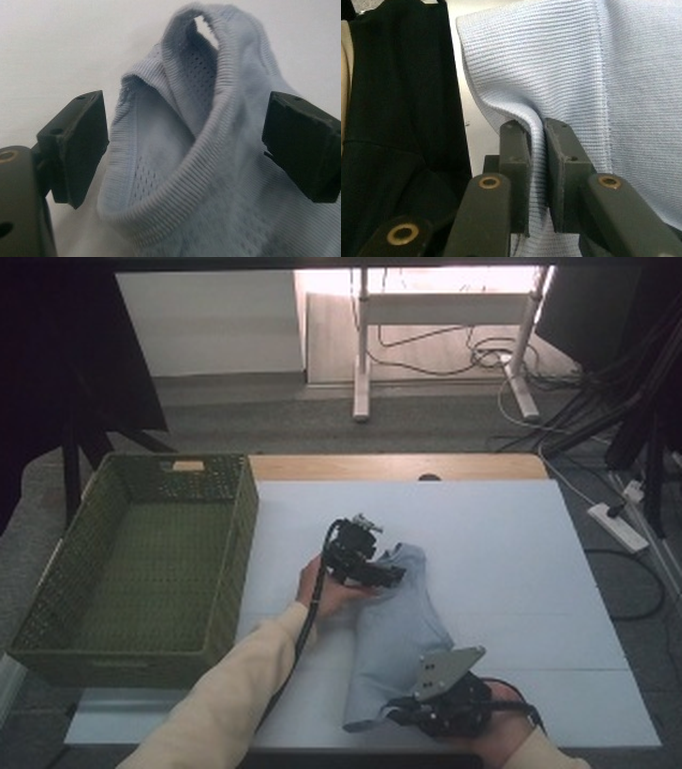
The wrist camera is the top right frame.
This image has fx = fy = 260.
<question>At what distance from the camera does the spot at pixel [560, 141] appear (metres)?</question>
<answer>Looks like 0.092 metres.</answer>
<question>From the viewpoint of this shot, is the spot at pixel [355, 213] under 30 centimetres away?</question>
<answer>Yes</answer>
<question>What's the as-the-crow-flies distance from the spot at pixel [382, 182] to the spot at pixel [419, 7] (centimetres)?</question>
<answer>21.7 centimetres or so.</answer>
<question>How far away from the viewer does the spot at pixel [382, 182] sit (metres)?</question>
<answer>About 0.234 metres from the camera.</answer>
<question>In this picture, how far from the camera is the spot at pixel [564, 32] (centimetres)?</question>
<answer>Depth: 13.0 centimetres.</answer>
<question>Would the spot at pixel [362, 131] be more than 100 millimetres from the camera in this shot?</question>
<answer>Yes</answer>
